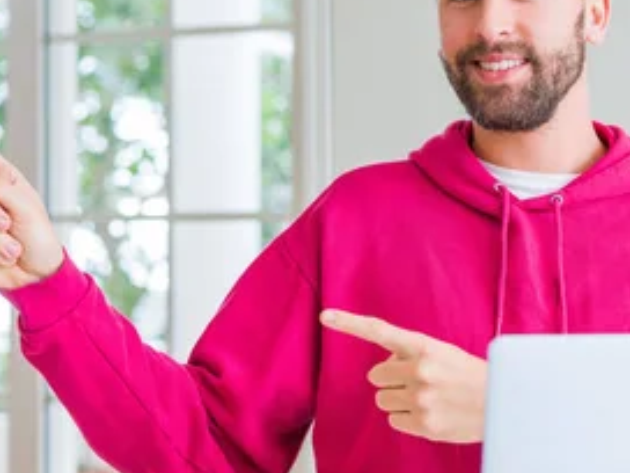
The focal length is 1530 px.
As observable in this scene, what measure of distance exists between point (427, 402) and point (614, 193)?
2.23 ft

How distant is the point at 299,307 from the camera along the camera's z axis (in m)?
1.92

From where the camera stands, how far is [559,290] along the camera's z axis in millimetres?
1863

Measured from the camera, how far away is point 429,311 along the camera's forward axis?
6.18 feet

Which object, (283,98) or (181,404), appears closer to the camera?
(181,404)

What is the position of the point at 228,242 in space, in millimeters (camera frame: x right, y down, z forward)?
(-187, 13, 3338)

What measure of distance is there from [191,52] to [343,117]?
55 centimetres

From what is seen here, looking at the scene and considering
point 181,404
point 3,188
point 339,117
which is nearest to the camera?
point 3,188

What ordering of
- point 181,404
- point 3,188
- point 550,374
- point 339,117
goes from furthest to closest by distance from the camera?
point 339,117 > point 181,404 > point 3,188 > point 550,374

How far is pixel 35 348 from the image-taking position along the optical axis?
167 cm

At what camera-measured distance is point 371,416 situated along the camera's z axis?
1.85m

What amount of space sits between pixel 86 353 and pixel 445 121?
4.40 ft

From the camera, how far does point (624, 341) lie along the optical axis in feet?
3.75

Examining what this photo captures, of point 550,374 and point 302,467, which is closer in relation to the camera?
point 550,374

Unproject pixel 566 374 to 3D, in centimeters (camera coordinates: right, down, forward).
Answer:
(19, 10, 113)

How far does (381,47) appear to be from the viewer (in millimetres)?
2941

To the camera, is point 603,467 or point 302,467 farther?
point 302,467

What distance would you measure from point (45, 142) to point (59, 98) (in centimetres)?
11

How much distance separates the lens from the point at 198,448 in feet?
6.01

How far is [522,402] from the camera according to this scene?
44.6 inches

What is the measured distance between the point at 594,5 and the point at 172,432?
2.49 ft

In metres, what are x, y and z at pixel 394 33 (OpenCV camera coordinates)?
(0.15, -0.39, 2.93)

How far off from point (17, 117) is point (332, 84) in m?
0.84
